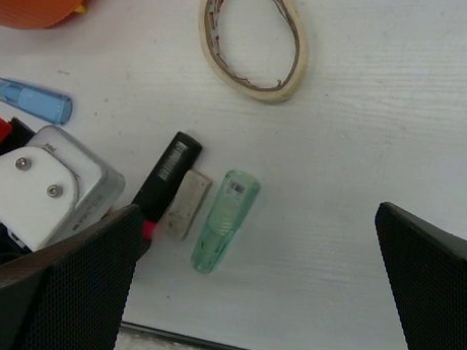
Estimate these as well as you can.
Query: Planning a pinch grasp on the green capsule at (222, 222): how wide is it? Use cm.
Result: Something like 2.6 centimetres.
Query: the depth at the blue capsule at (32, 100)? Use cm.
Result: 34.9 centimetres, roughly.
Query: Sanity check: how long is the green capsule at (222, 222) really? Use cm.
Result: It measures roughly 8.6 centimetres.
